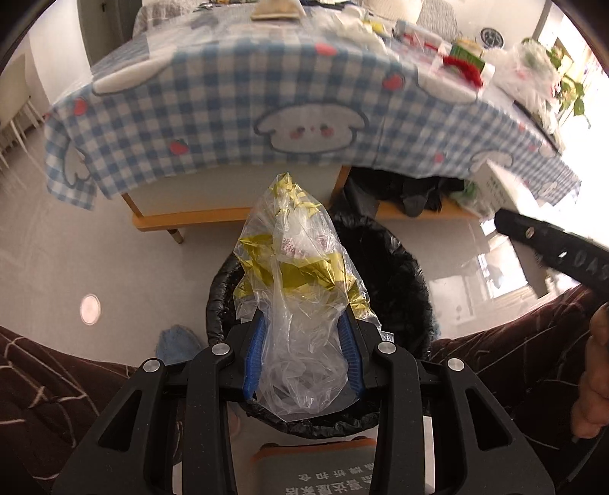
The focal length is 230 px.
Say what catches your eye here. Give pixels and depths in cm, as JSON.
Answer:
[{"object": "plastic bag", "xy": [301, 289], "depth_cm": 10.6}, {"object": "black-lined bin", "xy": [400, 289], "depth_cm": 30.9}]

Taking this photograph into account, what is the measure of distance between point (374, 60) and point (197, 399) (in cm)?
27.0

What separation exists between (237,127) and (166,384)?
244 mm

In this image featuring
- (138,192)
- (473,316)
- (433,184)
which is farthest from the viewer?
(473,316)

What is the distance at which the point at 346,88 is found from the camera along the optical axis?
0.635ft

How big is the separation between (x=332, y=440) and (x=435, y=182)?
1.945 feet

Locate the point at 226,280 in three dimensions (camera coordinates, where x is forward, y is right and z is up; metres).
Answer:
(0.260, -0.088, -0.036)

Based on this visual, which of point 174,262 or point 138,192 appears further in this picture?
point 174,262

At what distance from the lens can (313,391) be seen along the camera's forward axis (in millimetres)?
100

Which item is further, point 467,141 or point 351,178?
point 351,178

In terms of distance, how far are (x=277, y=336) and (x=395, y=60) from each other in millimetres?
261

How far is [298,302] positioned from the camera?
0.105 meters

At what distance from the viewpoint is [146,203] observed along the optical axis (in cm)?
35.1

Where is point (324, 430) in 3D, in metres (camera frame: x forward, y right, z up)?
(0.195, 0.024, -0.192)

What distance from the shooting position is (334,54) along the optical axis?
0.518ft

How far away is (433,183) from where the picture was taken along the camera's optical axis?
0.442m

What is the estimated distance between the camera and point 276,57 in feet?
0.509

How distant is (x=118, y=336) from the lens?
1.370 feet
